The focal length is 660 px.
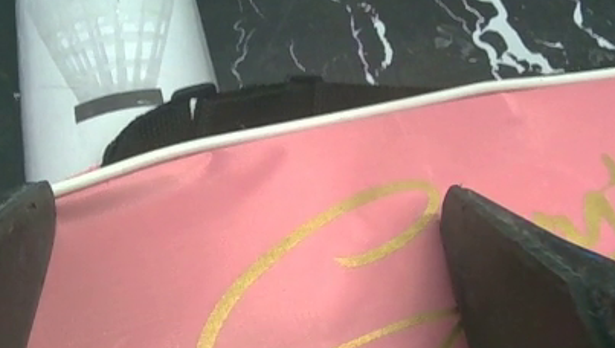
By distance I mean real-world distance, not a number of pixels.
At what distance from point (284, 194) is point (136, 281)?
0.039m

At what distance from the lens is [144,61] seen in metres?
0.200

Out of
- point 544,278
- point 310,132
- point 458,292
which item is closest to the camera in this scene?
point 544,278

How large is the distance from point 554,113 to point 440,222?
0.166ft

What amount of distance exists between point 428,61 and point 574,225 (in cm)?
12.9

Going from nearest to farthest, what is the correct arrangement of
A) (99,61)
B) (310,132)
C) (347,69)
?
(310,132), (99,61), (347,69)

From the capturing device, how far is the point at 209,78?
0.701 feet

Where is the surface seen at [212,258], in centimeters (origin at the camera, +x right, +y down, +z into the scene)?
(-2.1, 1.8, 14.5)

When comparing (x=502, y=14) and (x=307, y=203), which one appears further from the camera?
(x=502, y=14)

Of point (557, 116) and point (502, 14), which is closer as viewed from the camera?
point (557, 116)

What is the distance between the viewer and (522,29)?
0.942 ft

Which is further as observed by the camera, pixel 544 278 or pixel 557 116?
pixel 557 116

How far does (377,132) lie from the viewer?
16.8 centimetres

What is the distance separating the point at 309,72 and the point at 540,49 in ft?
0.324

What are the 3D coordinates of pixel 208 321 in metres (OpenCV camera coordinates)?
(-0.021, 0.030, 0.138)

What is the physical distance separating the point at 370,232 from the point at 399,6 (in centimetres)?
16.5

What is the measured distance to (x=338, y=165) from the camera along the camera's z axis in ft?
0.528

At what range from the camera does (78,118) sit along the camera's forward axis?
0.629 feet

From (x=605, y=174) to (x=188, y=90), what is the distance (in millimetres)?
114

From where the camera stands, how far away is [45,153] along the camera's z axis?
0.629 ft

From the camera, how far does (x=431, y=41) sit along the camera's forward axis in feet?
0.925

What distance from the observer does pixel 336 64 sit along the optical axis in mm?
273

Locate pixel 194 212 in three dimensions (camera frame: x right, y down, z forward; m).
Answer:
(-0.026, 0.009, 0.150)
